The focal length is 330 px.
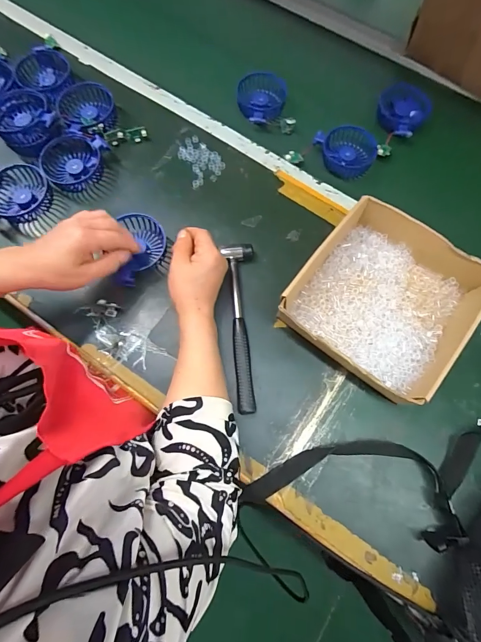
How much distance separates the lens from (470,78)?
58.5cm

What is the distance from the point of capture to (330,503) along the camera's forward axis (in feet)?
1.317

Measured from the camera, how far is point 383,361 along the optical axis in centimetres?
42.8

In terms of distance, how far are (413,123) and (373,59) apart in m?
0.181

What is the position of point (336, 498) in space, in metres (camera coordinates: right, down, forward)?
(0.116, 0.215, 0.402)

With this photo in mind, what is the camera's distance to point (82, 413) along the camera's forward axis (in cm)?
31.3

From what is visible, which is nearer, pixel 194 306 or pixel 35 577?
pixel 35 577

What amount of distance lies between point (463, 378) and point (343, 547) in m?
0.265

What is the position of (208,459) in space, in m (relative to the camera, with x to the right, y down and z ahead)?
(-0.033, 0.143, 0.344)

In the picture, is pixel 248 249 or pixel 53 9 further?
pixel 53 9

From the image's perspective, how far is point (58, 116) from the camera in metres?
0.493

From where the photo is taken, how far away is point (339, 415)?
43.6cm

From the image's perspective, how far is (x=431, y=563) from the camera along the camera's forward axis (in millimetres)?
380

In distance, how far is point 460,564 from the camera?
36.5 cm

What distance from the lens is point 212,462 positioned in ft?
1.122

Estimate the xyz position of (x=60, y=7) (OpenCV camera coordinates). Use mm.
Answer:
(-390, -676, 718)

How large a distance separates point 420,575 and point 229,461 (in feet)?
0.857

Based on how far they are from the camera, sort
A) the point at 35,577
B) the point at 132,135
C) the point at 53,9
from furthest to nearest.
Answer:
the point at 53,9 > the point at 132,135 > the point at 35,577

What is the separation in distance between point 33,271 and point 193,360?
207 millimetres

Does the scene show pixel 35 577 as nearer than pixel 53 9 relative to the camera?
Yes

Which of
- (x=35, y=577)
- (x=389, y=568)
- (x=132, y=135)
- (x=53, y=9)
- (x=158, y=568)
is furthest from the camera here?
(x=53, y=9)

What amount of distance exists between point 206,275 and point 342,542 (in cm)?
35.4

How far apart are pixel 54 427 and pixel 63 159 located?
1.404 ft
